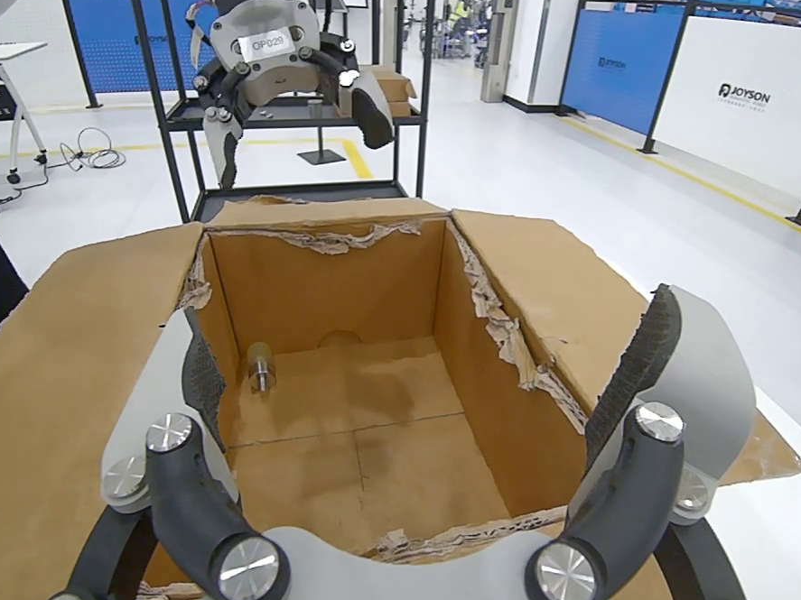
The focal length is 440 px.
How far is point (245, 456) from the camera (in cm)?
37.6
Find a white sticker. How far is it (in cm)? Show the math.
Pixel: (267, 44)
Endpoints: (242, 50), (290, 39)
Apparent size = sqrt((290 - 242)^2 + (50 - 39)^2) = 49 px
Actual size: about 3.3 cm
Distance = focal length * actual size / apparent size = 440 * 3.3 / 49 = 29.6 cm
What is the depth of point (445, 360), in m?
0.465
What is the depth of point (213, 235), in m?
0.385
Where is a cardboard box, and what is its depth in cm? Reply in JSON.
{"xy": [448, 352], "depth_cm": 45.7}
